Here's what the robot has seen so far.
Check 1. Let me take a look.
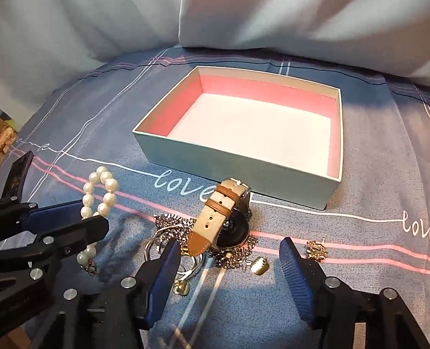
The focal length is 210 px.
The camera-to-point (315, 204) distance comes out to 0.171 m.
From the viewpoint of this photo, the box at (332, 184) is 0.144 m away.
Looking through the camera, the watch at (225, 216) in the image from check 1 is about 0.132 m away.
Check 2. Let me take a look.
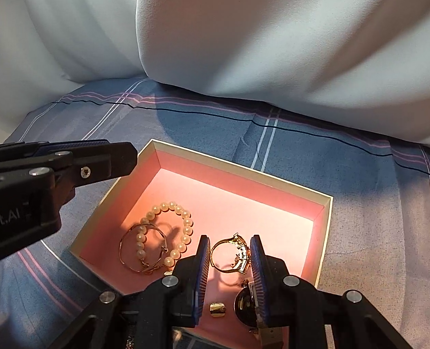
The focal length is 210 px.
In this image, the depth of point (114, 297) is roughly 0.062 m.
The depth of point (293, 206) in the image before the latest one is 0.183 m.
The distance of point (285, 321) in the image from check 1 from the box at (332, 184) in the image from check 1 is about 0.111 m.
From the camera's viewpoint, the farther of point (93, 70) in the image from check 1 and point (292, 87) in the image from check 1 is point (93, 70) in the image from check 1.
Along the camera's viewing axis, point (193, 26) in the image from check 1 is 0.313 m out.
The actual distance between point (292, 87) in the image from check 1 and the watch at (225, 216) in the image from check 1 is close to 0.200 m.
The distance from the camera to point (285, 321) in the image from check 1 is 0.120 m.
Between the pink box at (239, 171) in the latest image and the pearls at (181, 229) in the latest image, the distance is 0.084 m.
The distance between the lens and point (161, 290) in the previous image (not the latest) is 0.080 m.
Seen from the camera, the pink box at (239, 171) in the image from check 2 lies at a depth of 0.201 m.
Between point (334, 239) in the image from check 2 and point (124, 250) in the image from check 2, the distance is 0.222 m.
